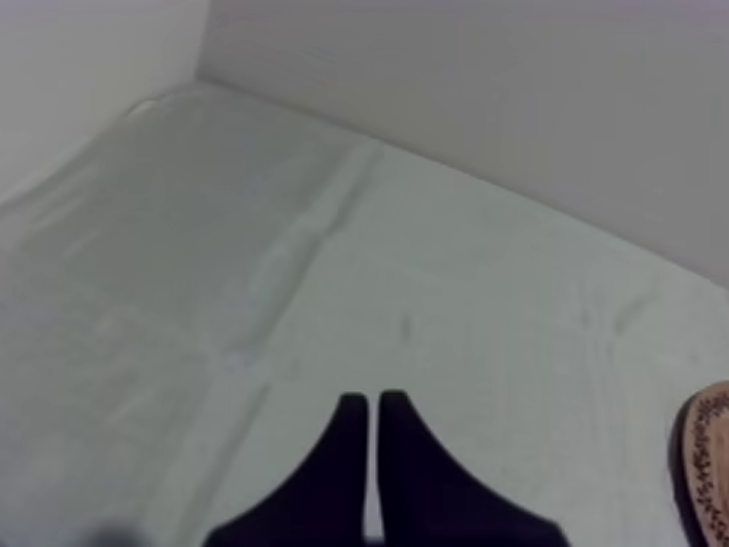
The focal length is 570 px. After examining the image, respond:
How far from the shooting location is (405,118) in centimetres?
60.6

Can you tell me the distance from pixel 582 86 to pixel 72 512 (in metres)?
0.573

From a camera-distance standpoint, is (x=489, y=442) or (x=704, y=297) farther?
(x=704, y=297)

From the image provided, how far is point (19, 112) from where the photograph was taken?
1.301ft

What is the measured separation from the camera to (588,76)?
525 mm

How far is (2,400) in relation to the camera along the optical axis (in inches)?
11.08

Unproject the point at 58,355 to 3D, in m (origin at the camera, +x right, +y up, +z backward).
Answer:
(-0.194, -0.052, -0.317)

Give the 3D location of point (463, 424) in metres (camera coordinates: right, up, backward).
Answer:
(0.064, -0.097, -0.351)

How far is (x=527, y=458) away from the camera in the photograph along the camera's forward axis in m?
0.338

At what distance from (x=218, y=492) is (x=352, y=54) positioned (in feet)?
1.564

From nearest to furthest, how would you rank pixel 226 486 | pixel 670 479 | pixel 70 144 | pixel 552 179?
pixel 226 486
pixel 670 479
pixel 70 144
pixel 552 179

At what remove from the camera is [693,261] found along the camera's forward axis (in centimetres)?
58.4

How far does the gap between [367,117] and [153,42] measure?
0.830 ft

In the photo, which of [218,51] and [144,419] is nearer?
[144,419]

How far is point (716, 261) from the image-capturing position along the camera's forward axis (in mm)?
575

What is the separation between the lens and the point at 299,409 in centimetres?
33.0

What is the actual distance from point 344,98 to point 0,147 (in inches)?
14.59

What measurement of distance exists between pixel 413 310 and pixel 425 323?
0.015 m

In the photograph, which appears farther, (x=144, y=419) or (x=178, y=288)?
(x=178, y=288)

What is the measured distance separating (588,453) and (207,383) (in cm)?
25.6

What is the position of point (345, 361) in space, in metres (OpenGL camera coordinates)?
(-0.012, -0.058, -0.370)

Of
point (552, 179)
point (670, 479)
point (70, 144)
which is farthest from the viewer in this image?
point (552, 179)

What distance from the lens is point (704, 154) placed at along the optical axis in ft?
1.717
